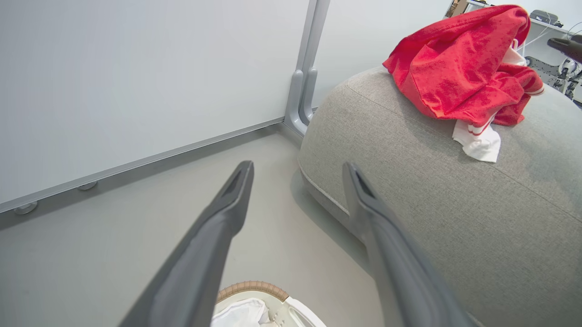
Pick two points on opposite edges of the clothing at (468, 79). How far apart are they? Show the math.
True size ≈ 18.3 cm
Endpoints: (433, 117), (528, 16)
Size in the image = √((528 − 433)² + (117 − 16)²) = 139 px
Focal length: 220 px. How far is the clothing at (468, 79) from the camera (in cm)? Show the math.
Distance = focal length × true size / size in the image = 220 × 18.3 / 139 = 29.0 cm
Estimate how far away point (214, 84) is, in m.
0.512
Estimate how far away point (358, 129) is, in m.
0.382
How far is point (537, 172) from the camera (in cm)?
27.3
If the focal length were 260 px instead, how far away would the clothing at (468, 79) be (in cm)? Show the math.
Distance = focal length × true size / size in the image = 260 × 18.3 / 139 = 34.2 cm
